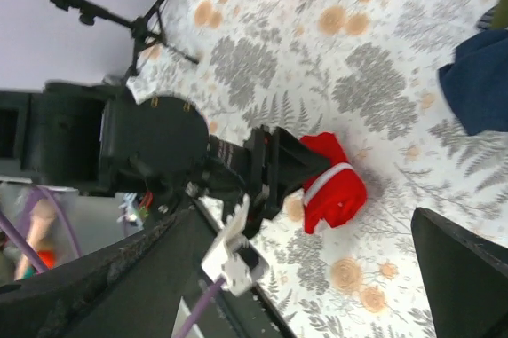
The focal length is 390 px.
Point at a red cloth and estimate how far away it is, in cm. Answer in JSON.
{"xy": [334, 196], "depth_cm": 40.6}
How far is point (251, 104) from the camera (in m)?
0.574
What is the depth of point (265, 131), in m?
0.384
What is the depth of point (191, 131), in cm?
26.8
